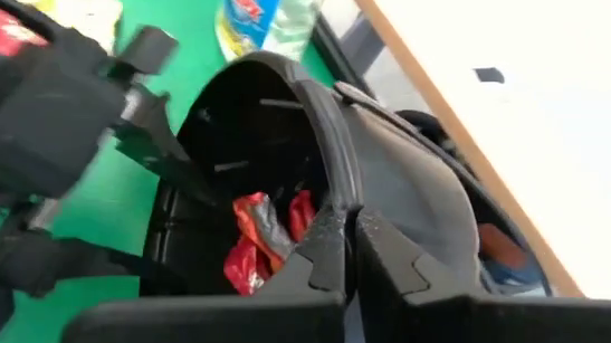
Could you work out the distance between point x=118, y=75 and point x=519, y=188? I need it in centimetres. ~38.1 cm.
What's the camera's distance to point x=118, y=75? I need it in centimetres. ~19.8 cm.
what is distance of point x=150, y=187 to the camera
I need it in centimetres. ~27.5 cm.
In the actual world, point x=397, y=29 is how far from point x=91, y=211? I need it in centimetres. ~36.9 cm.
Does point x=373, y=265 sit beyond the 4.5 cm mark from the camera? Yes.
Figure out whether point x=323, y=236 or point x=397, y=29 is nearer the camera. Point x=323, y=236.
